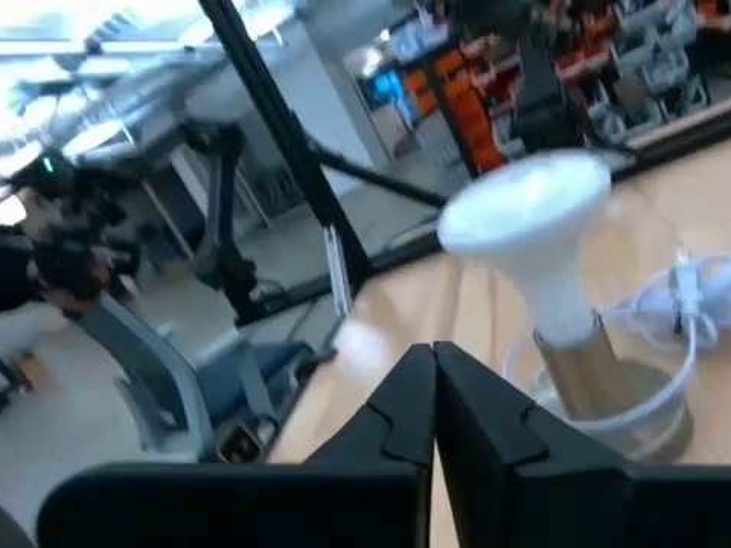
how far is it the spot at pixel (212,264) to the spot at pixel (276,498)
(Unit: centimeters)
89.2 centimeters
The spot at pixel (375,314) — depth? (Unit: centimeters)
67.3 centimeters
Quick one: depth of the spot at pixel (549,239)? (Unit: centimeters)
23.0 centimeters
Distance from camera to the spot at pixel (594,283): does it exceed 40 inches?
no
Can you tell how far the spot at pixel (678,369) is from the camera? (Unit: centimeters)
31.3 centimeters
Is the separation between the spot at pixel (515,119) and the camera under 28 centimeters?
no
